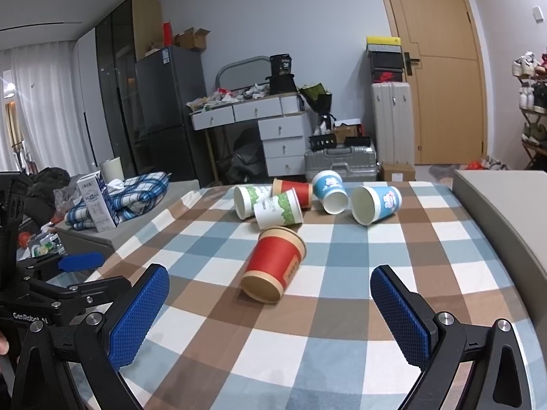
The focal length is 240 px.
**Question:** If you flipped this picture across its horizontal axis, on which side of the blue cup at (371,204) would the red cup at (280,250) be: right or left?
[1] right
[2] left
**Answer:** 2

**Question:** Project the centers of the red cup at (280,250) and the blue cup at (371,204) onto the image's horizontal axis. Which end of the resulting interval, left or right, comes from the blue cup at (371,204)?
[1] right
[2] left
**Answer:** 1

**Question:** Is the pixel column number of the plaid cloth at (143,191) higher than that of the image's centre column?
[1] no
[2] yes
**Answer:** 1

